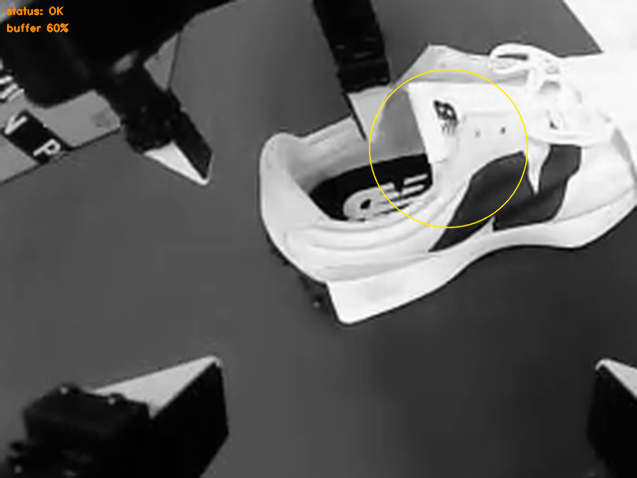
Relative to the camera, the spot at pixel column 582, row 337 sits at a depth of 265 mm.
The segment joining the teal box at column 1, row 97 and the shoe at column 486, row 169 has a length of 464 mm.
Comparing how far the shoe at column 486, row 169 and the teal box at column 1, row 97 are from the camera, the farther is the teal box.
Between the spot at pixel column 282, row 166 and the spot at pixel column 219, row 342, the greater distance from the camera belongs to the spot at pixel column 219, row 342.
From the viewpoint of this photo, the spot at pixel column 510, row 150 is 248 mm away.
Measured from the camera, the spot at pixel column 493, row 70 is 255 mm away.
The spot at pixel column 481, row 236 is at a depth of 289 mm.
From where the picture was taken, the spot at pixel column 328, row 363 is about 313 mm away.
